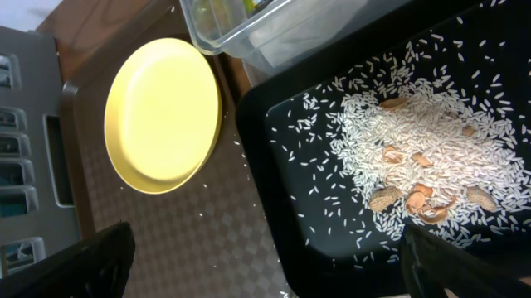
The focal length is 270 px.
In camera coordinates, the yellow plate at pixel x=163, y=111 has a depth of 332 mm.
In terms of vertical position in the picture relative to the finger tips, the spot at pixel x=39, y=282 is further down.
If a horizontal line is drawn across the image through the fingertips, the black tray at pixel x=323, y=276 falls below it.
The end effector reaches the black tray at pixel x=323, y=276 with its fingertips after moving 53 mm to the right, 131 mm down and 98 mm forward.
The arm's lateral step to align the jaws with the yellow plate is 125 mm to the left.
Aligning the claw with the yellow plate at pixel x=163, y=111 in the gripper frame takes 125 mm to the left and 25 mm down.
